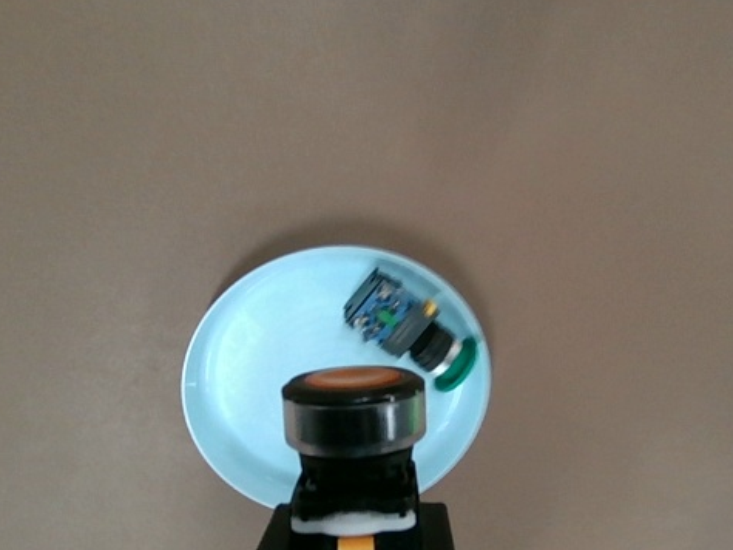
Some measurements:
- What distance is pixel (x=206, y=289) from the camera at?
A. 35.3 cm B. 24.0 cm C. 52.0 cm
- A
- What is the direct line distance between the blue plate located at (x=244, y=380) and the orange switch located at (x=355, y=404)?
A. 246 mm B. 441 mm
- A
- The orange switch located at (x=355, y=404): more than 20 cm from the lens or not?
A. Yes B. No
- B
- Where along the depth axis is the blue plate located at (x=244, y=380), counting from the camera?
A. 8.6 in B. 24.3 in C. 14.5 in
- C
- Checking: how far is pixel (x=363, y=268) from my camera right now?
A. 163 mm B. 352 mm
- B
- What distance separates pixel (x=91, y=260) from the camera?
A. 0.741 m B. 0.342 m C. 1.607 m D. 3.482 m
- B
